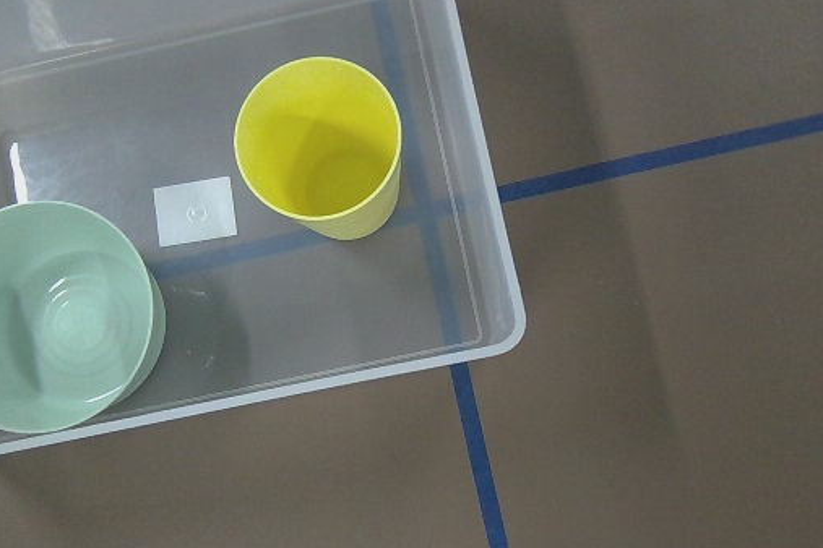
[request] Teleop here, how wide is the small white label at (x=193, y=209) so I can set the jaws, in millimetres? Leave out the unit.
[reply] 44
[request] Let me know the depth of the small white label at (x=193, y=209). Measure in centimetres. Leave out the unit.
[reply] 42.7
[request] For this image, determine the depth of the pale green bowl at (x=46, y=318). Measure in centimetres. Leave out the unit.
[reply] 42.2
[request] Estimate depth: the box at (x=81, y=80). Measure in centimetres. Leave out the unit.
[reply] 43.7
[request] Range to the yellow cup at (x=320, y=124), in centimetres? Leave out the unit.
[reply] 39.4
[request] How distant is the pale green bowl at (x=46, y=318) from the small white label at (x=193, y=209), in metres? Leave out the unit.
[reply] 0.102
